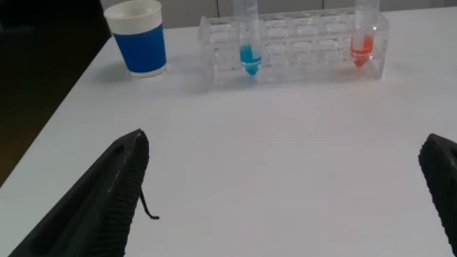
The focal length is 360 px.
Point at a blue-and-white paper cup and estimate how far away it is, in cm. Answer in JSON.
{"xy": [135, 18], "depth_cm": 46.7}
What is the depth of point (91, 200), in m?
0.087
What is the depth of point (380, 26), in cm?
44.6
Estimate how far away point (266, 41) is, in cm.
45.8
